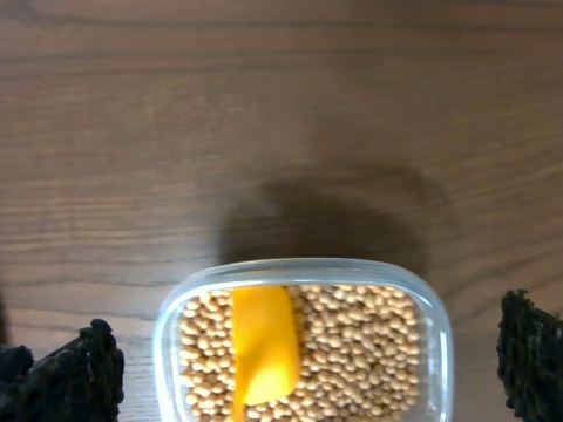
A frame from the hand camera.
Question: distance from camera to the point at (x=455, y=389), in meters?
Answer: About 0.275 m

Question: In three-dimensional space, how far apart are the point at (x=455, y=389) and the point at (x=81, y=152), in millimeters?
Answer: About 320 mm

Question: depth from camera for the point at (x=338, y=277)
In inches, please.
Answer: About 7.8 in

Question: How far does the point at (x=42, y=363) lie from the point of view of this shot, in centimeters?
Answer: About 7.5 cm

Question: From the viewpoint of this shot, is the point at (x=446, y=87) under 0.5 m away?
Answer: Yes

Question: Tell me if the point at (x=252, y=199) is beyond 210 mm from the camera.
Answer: Yes

